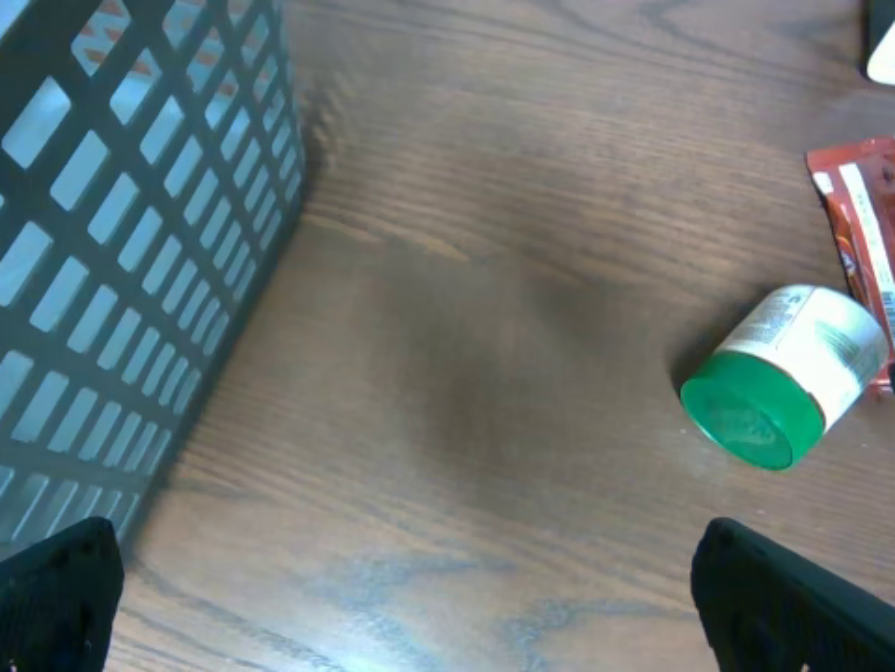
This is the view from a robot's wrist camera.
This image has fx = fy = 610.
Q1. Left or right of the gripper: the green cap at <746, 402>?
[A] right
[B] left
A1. A

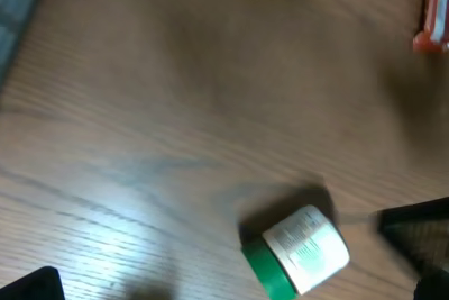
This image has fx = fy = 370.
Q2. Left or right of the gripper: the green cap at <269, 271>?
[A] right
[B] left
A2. A

